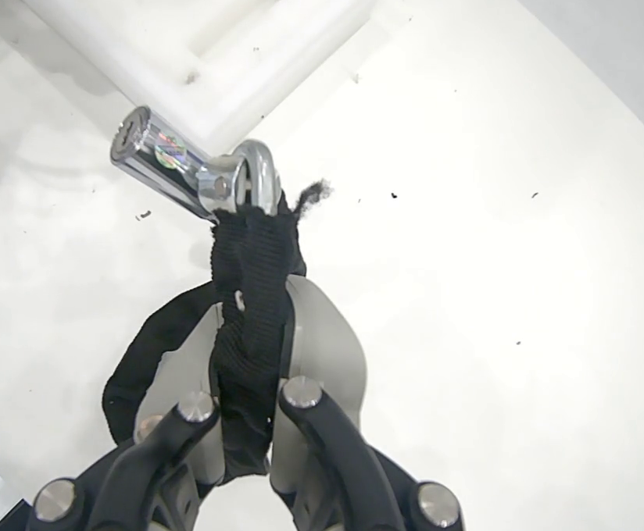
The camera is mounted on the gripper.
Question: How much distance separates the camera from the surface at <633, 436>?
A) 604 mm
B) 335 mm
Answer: B

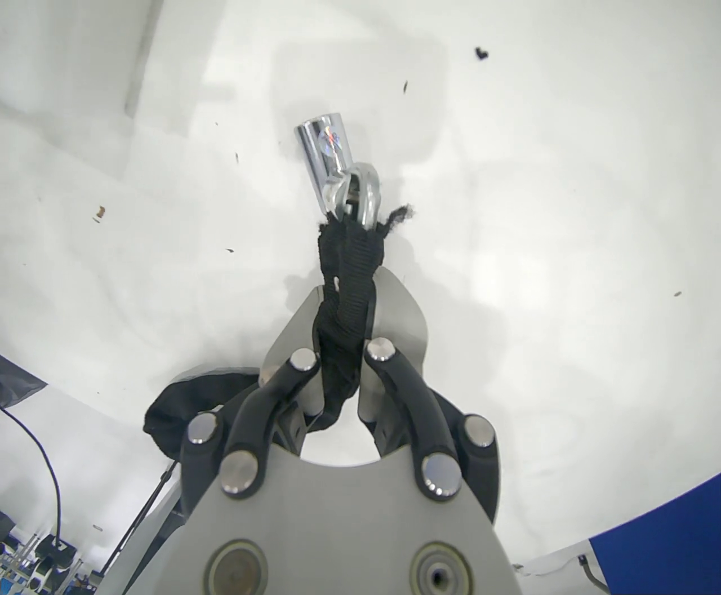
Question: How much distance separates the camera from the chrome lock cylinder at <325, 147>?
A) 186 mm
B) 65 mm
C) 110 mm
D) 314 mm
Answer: C

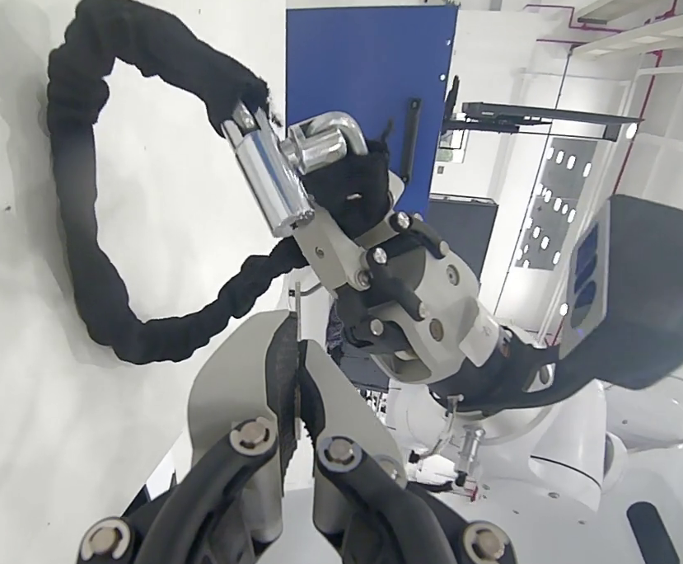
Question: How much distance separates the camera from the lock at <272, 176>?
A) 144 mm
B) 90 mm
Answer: A

